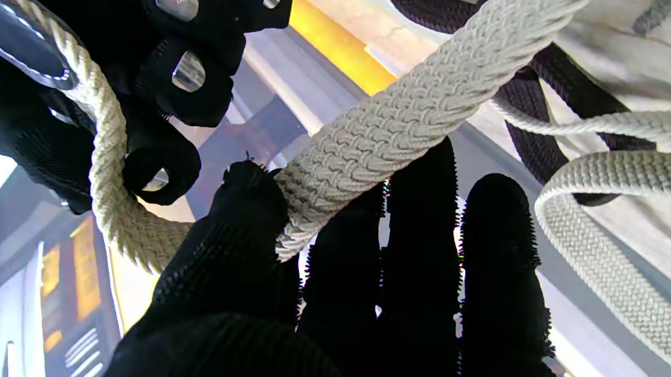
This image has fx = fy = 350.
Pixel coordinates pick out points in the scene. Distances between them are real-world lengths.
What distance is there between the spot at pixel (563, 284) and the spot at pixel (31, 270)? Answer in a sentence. Measured in 3D, the distance from the spot at pixel (563, 284) to the spot at pixel (31, 270) is 102.3 centimetres.
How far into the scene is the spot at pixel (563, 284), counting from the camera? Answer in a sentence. The estimated depth of the spot at pixel (563, 284) from the camera is 38.0 centimetres.
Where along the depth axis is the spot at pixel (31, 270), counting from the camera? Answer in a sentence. The photo places the spot at pixel (31, 270) at a depth of 78.2 centimetres.
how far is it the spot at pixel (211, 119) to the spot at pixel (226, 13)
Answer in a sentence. The direct distance between the spot at pixel (211, 119) and the spot at pixel (226, 13) works out to 4.6 centimetres.
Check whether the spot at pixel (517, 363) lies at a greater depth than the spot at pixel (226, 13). No
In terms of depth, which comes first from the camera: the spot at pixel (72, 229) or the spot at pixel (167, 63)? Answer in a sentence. In the comparison between the spot at pixel (72, 229) and the spot at pixel (167, 63), the closer to the camera is the spot at pixel (167, 63).
